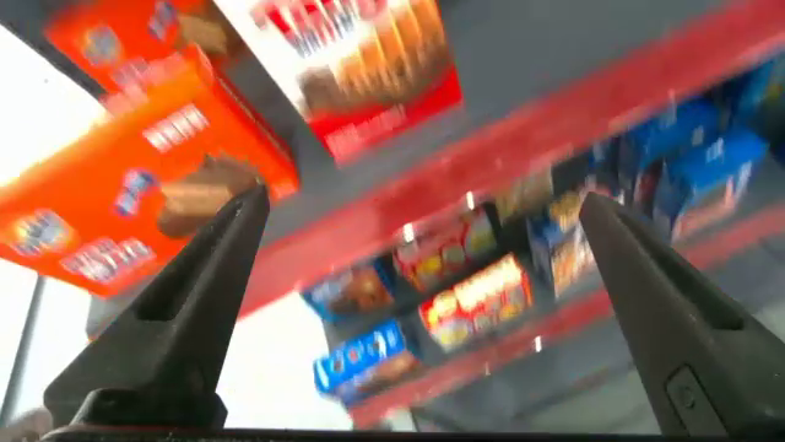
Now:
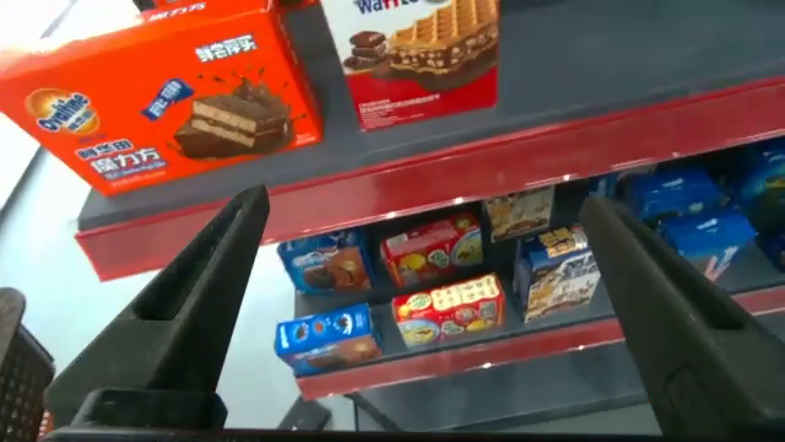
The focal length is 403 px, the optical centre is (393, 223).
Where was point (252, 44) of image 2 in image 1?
[201, 118]
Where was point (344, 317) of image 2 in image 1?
[375, 339]
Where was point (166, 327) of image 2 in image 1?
on the gripper
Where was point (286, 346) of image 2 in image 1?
[327, 381]
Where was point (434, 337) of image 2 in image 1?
[470, 333]
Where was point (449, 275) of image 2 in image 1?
[468, 268]
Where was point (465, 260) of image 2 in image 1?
[480, 249]
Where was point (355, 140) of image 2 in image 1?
[332, 171]
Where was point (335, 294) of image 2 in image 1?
[361, 315]
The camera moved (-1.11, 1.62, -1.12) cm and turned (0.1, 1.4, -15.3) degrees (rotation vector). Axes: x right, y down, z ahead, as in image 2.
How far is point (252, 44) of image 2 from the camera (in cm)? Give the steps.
Match in image 1: (201, 118)
Lens distortion: small
With the camera's turn undone = (201, 118) rotated by (-0.1, -1.4, 15.3) degrees = (224, 69)
Shift in x = 224 - 252 = -28 px
Pixels from centre = 224 - 393 = -169 px
Depth = (focal length × move right - pixels from centre × move ahead) / shift = (403 × (-1.11) - (-169) × (-1.12)) / (-28) = (-447.33 - 189.28) / (-28) = -636.61 / (-28) = 22.7 cm
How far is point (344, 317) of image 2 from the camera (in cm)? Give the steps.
Match in image 1: (375, 339)
Lens distortion: small
With the camera's turn undone = (375, 339) rotated by (-0.1, -1.4, 15.3) degrees = (335, 330)
Shift in y = 330 - 317 = 13 px
Pixels from centre = 330 - 223 = 107 px
Depth = (focal length × move down - pixels from centre × move ahead) / shift = (403 × 1.62 - 107 × (-1.12)) / 13 = (652.86 - (-119.84)) / 13 = 772.7 / 13 = 59.4 cm
